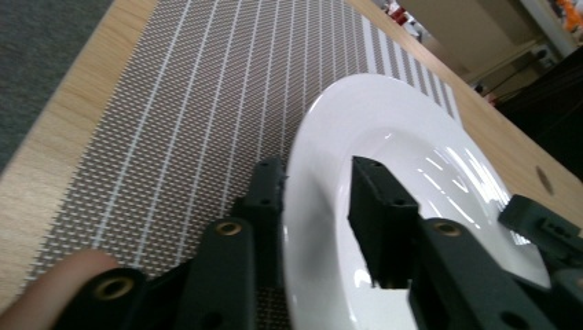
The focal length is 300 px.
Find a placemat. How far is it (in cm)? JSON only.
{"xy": [235, 62], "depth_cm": 15.7}
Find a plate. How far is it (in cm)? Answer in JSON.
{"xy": [373, 120], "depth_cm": 16.6}
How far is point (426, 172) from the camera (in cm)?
19.9
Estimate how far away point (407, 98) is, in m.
0.190
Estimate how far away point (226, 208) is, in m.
0.122
